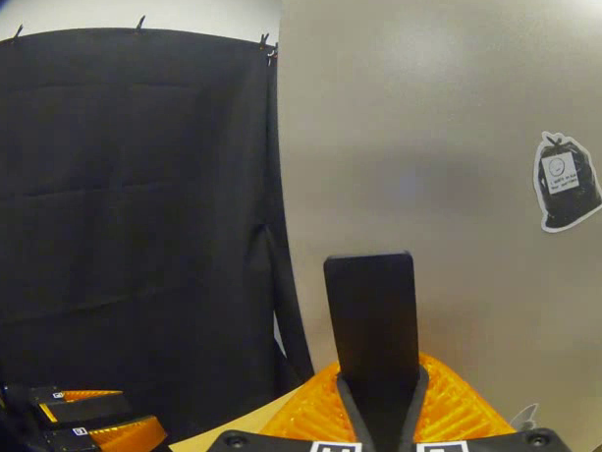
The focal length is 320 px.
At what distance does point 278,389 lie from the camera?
3.763 ft

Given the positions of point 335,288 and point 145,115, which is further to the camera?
point 145,115

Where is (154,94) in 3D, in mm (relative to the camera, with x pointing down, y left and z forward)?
(-528, 580, 992)

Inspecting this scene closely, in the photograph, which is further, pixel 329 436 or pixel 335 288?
pixel 335 288

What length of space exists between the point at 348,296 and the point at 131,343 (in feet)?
3.69

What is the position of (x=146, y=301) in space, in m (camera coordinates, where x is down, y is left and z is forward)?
(0.283, 0.551, 0.975)

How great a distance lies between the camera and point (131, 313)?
37.22 inches

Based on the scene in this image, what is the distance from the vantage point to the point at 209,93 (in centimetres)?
110.1

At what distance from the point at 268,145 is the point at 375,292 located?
115.2 cm

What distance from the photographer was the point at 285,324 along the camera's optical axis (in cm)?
119.7

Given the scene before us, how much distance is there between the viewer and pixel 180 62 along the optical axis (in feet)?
3.38

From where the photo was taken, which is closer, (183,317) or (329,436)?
(329,436)

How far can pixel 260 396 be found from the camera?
111.0 centimetres

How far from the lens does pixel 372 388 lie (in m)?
0.11

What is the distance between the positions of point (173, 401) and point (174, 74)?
4.510 feet

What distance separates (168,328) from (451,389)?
1103 millimetres

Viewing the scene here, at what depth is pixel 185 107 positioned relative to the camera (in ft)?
3.47

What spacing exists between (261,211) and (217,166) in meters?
0.25

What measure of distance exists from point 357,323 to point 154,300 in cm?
105.7

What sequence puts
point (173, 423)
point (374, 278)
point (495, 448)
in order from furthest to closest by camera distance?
point (173, 423) → point (374, 278) → point (495, 448)

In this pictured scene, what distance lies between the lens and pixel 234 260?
1.12 metres

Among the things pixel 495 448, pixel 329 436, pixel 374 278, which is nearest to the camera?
pixel 495 448

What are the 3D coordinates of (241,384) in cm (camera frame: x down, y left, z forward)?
(68.8, 27.5, 108.3)
